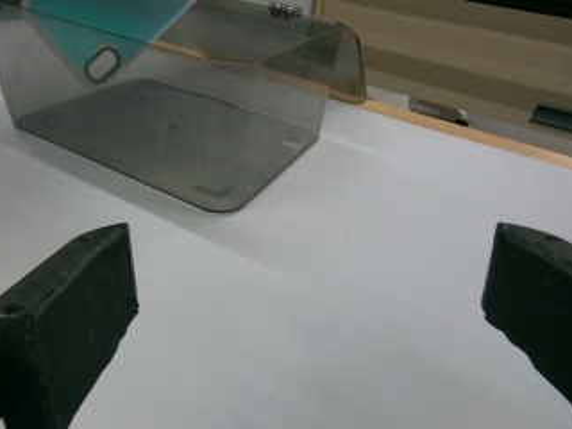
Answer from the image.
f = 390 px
Does the gap between the lens and the surface at (x=553, y=197) exceed 50 cm? (Y/N)
N
Verify: the surface at (x=136, y=111) has smaller depth from the camera than the surface at (x=72, y=167). (Y/N)
Y
Is the separation between the surface at (x=168, y=131) and the camera under 54 cm? (Y/N)
Y
I want to know how far the surface at (x=68, y=201) is from the camera.
About 24.3 cm
Which is nearer in depth, the surface at (x=376, y=345) or the surface at (x=68, y=233)?
The surface at (x=376, y=345)
